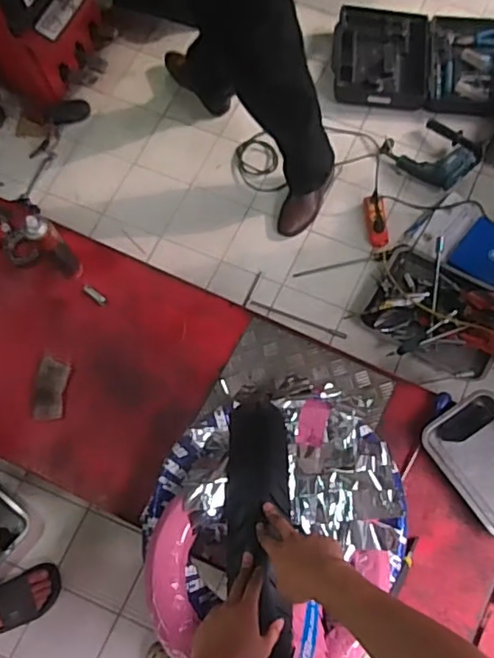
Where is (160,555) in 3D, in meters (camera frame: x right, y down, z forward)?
(-0.167, 0.443, 1.117)

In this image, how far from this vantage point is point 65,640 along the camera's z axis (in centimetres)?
136.5

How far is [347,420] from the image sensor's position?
1.209m

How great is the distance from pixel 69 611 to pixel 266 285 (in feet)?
3.233

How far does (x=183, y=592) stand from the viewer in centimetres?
108.9

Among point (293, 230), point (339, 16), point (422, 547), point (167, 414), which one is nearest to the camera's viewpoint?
point (422, 547)

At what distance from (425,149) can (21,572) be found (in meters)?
1.591

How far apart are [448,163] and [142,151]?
0.899m

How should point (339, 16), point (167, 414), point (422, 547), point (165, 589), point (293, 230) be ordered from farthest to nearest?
point (339, 16) > point (293, 230) > point (167, 414) > point (422, 547) > point (165, 589)

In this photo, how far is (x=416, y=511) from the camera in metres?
1.243

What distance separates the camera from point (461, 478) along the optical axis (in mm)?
1254

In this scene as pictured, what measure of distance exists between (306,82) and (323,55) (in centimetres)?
69.7

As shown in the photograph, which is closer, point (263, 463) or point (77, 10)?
point (263, 463)

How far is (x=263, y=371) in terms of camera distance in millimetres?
1426

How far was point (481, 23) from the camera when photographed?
1.838 metres

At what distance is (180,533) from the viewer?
3.777 ft

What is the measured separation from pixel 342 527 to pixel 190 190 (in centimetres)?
112.3

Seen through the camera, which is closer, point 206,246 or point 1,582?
point 1,582

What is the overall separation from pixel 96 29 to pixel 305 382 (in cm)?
131.7

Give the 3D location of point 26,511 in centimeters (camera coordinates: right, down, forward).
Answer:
(-54.6, 46.7, 149.5)

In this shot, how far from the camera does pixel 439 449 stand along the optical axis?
4.188ft

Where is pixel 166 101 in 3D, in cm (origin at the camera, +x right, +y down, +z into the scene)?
(-23.2, -66.9, 194.6)

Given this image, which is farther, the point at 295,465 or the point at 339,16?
the point at 339,16
